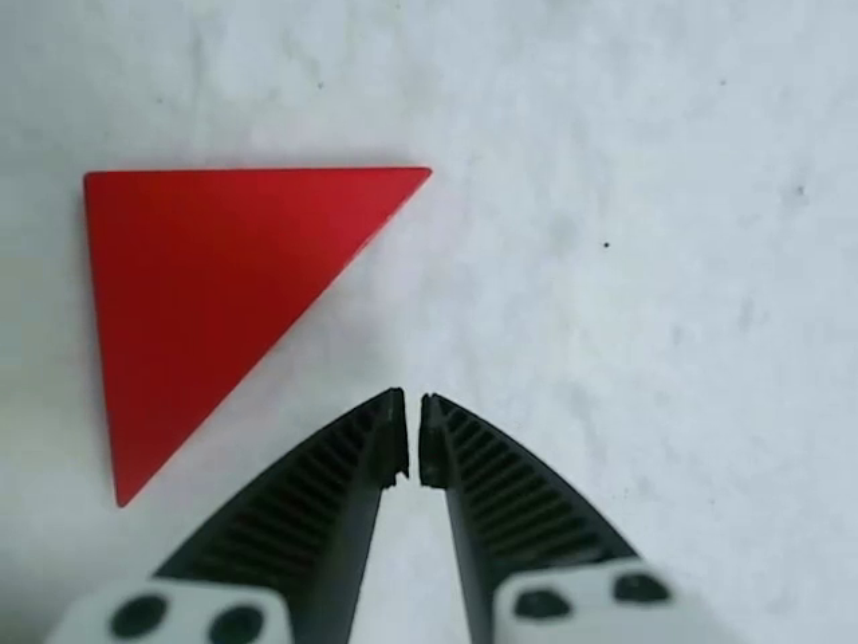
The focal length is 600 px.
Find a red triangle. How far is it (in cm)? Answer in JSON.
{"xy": [189, 287], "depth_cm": 12.6}
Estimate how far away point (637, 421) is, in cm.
15.2
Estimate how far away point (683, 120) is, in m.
0.14
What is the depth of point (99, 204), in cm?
12.1
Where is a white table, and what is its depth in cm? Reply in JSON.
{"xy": [644, 201], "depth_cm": 14.5}
